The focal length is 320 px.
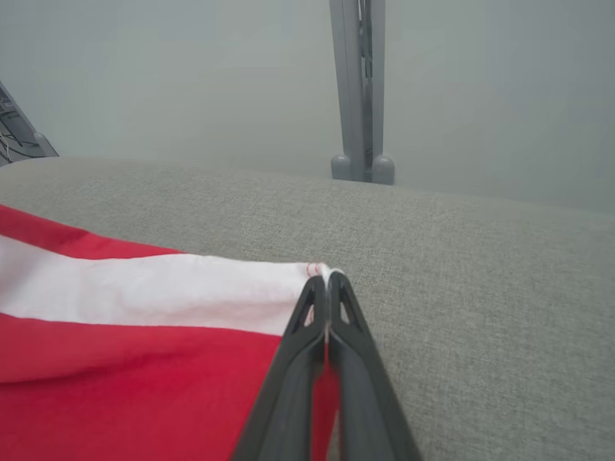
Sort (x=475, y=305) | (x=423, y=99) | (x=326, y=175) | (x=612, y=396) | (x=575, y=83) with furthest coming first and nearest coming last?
(x=326, y=175) > (x=423, y=99) > (x=575, y=83) > (x=475, y=305) > (x=612, y=396)

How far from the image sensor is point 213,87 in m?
0.606

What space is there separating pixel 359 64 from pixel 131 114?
21.56 inches

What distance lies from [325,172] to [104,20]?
495 mm

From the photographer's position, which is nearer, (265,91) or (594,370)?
(594,370)

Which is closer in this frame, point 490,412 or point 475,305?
point 490,412

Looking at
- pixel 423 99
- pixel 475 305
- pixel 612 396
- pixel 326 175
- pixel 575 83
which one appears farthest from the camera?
pixel 326 175

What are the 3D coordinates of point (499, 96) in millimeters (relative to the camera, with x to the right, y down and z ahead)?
(256, -179, 419)

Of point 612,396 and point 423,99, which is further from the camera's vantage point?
point 423,99

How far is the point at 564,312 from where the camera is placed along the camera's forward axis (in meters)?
0.157

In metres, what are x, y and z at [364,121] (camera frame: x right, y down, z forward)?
(0.095, -0.180, 0.533)

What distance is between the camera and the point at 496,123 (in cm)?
44.0

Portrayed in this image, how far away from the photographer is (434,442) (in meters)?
0.119

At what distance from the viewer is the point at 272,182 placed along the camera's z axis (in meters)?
0.320

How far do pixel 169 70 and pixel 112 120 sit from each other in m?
0.269

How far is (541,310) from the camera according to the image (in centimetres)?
16.1

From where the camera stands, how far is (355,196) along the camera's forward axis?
0.282 metres

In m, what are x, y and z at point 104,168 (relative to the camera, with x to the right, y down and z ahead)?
(-0.261, -0.080, 0.420)

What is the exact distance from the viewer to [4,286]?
0.170m

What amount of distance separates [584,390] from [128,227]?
1.090 feet

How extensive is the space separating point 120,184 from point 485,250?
376mm

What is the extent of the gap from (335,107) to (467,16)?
215 millimetres

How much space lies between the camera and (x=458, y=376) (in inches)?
5.44
